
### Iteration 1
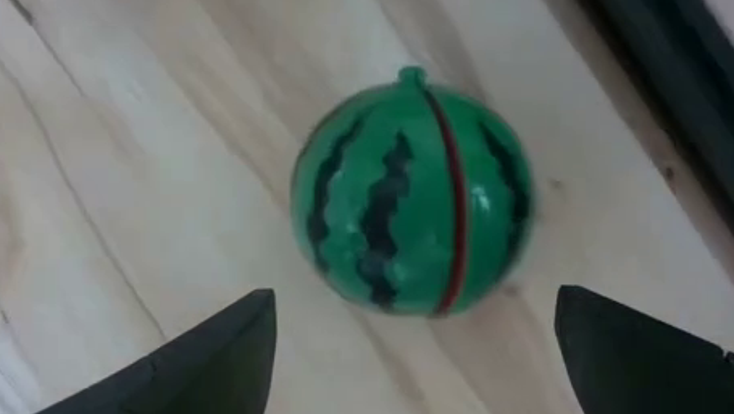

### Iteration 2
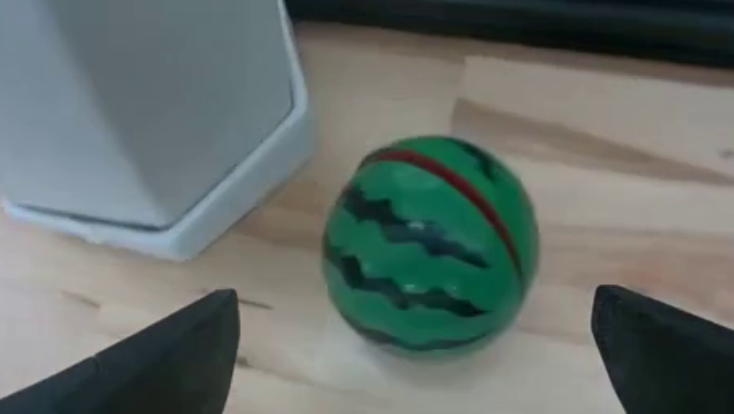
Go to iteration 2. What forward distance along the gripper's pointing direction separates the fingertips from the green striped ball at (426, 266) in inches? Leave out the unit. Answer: 1.0
